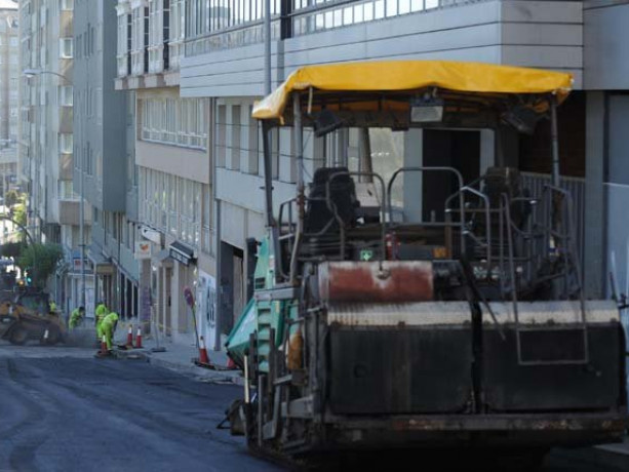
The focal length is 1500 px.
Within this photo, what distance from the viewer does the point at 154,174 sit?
5333cm

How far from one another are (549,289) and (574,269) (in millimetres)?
340

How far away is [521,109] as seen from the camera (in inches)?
468

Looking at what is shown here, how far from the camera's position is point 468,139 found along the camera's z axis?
2282 centimetres

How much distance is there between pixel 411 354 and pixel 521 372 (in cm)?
75

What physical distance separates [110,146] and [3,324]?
13.5 m

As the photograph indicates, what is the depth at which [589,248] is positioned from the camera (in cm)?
1761

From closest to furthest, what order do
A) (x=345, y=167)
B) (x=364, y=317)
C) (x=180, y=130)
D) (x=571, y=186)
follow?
(x=364, y=317), (x=345, y=167), (x=571, y=186), (x=180, y=130)

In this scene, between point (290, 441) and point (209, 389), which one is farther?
point (209, 389)

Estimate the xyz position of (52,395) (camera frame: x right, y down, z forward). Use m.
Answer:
(-4.35, 2.65, 24.81)

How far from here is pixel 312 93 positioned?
1120cm

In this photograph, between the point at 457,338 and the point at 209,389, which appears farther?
the point at 209,389

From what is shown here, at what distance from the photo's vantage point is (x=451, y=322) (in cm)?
1012

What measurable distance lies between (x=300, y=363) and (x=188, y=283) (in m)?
37.8

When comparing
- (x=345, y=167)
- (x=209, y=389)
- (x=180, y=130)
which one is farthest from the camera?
(x=180, y=130)

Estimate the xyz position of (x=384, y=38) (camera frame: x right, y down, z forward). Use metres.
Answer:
(1.04, -2.96, 22.49)

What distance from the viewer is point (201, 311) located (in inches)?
1727

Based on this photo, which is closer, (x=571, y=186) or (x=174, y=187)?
(x=571, y=186)

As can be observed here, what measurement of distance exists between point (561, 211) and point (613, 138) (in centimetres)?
656

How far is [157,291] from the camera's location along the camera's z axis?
5284 centimetres

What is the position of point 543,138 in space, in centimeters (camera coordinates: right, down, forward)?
(302, -129, 1990)

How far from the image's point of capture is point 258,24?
34.0 metres

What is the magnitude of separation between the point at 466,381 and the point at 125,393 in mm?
15735
